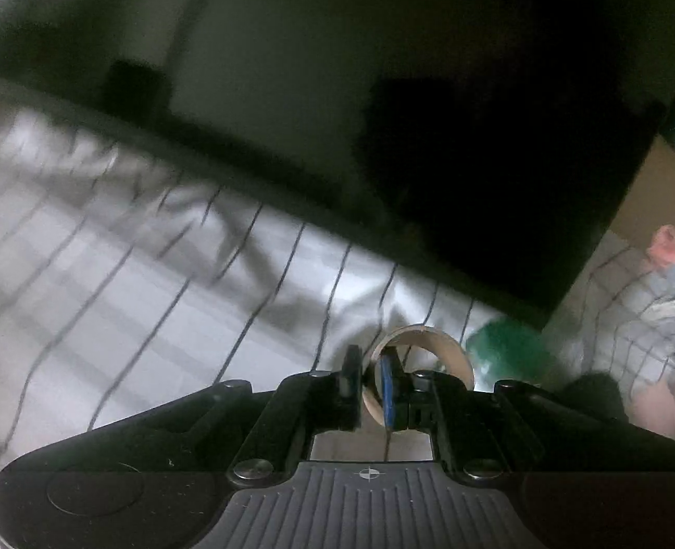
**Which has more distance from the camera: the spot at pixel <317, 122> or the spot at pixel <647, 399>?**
the spot at pixel <647, 399>

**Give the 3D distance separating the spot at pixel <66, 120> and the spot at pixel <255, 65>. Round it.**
roughly 0.19 m

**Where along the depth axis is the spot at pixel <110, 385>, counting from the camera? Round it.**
roughly 0.18 m

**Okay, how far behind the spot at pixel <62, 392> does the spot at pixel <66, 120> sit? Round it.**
roughly 0.10 m

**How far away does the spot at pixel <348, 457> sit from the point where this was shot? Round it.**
roughly 0.24 m

